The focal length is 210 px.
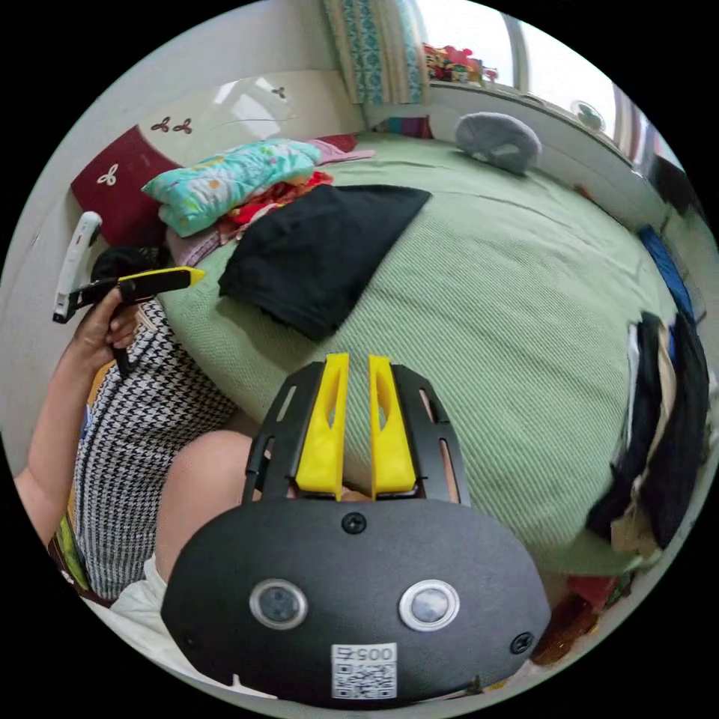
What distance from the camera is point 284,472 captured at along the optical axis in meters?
0.061

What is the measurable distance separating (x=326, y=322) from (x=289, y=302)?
0.207 ft

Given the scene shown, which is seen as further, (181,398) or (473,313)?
(181,398)

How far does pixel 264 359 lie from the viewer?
0.273m

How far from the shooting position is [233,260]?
32.7 centimetres

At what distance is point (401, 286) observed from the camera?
27.3cm

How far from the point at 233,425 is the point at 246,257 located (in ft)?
1.993

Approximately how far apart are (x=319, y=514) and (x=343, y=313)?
0.785ft

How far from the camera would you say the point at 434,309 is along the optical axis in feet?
0.828

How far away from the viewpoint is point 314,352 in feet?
0.849

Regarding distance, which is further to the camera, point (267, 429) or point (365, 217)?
point (365, 217)

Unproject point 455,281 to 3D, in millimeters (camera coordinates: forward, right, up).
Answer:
(264, 133, 114)

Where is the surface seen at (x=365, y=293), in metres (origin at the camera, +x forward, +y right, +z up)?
(0.278, 0.005, 0.096)

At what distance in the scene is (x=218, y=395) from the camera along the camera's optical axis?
0.572m

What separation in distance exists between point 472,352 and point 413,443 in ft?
0.638

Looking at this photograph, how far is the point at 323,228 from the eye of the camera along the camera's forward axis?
11.89 inches

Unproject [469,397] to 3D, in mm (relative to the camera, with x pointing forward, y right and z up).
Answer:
(206, 116, -37)

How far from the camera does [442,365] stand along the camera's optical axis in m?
0.225

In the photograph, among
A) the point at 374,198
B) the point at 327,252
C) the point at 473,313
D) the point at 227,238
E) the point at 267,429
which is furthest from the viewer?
the point at 227,238

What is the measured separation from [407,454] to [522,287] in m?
0.326

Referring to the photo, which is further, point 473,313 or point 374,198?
point 374,198

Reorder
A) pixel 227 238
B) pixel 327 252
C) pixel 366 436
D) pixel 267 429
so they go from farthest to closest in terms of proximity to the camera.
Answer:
pixel 227 238 > pixel 327 252 > pixel 366 436 > pixel 267 429

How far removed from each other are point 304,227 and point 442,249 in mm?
233
